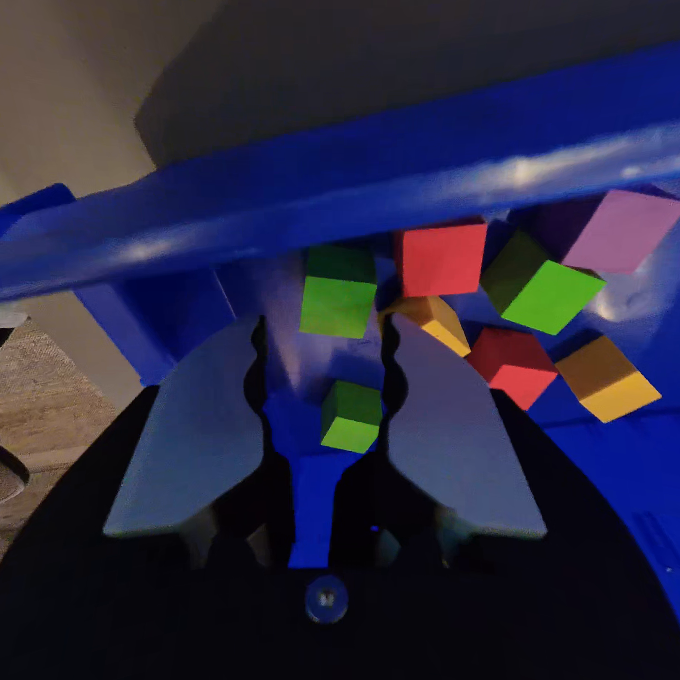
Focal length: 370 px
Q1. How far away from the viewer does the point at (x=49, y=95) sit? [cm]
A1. ~11 centimetres.

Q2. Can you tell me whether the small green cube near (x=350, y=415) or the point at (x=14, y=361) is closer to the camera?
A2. The small green cube near (x=350, y=415).

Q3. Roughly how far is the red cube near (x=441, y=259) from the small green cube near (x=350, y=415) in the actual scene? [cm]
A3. ~9 centimetres.

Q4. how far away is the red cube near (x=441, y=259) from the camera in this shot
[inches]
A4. ~5 inches.

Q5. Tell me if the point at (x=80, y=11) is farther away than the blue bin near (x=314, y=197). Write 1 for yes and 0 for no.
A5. 1

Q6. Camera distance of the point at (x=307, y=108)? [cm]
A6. ~12 centimetres.

